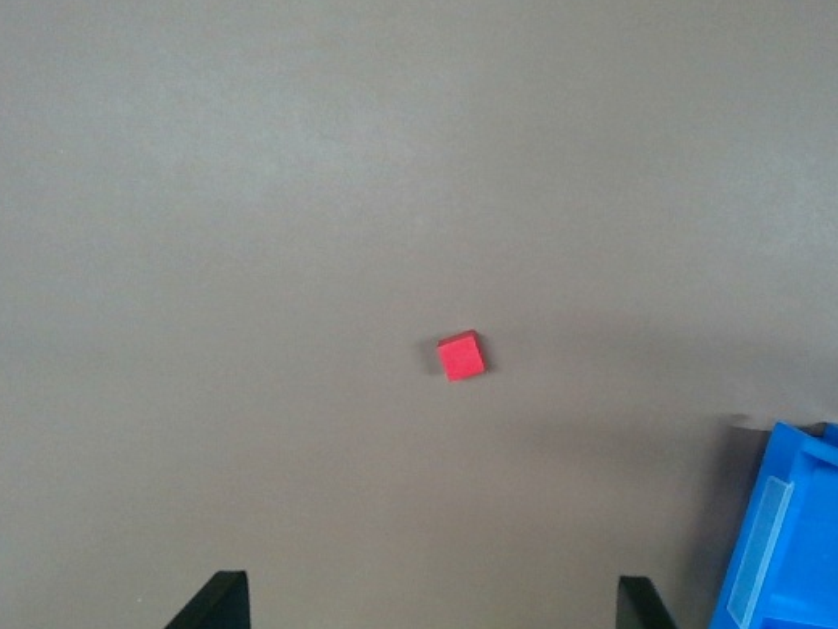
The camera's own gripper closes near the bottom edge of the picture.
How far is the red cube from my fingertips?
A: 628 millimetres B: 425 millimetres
B
